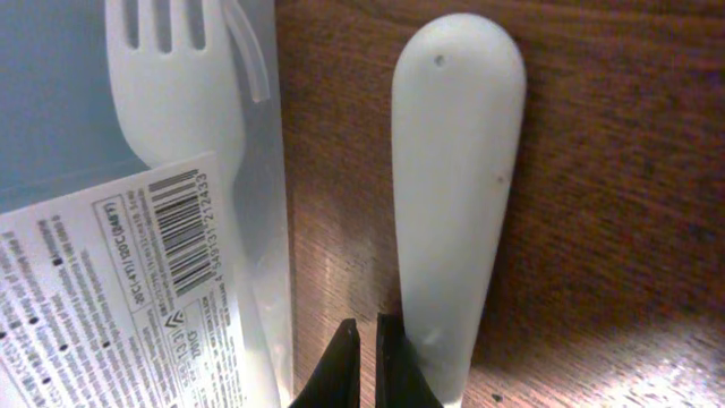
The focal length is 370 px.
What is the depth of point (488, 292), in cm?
7.4
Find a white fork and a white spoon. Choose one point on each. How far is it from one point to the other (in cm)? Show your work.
White fork: pixel (181, 67), depth ≈ 6.9 cm
White spoon: pixel (453, 169), depth ≈ 6.5 cm
Difference in the image plane ≈ 5.4 cm
Depth difference = 6.9 - 6.5 = 0.4 cm
Straight-line distance = sqrt(difference in the image plane^2 + depth difference^2) = sqrt(5.4^2 + 0.4^2) = 5.4 cm
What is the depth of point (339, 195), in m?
0.09
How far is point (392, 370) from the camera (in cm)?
6.6
